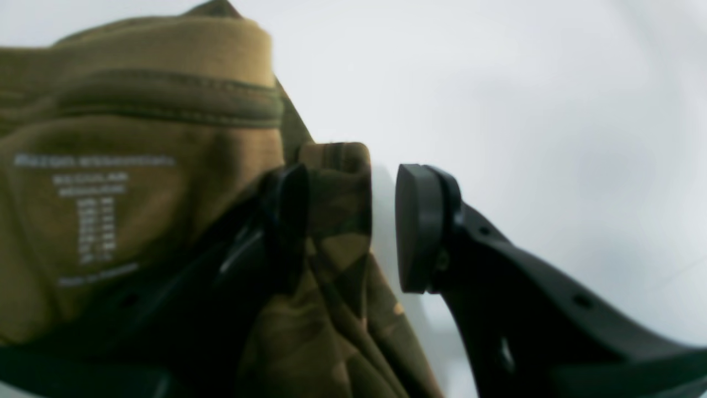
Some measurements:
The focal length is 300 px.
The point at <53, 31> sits 0.13 meters from the camera.
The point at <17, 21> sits 0.13 meters from the camera.
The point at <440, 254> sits 0.09 meters from the camera.
